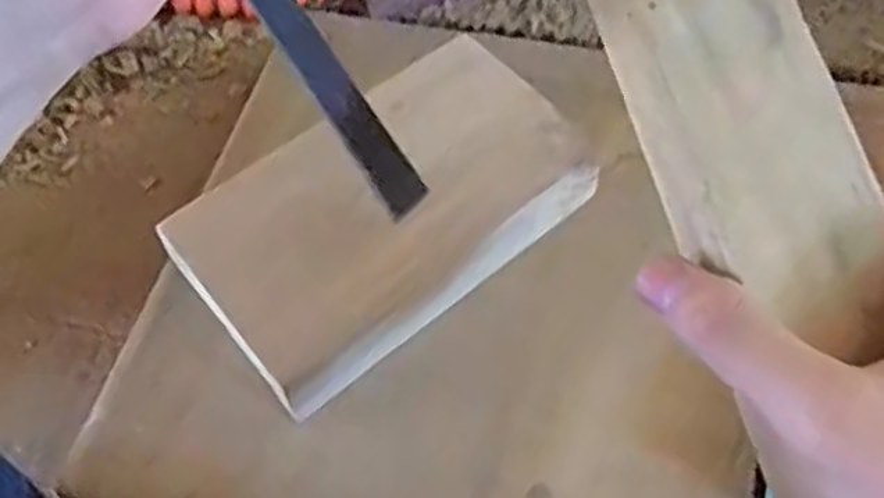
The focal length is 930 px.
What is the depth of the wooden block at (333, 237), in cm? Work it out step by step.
Edges: (226, 330), (538, 90)
Real size ≈ 16.8 cm
Apparent size = sqrt((538 - 226)^2 + (330 - 90)^2) = 394 px
Depth = focal length * real size / apparent size = 930 * 16.8 / 394 = 39.7 cm
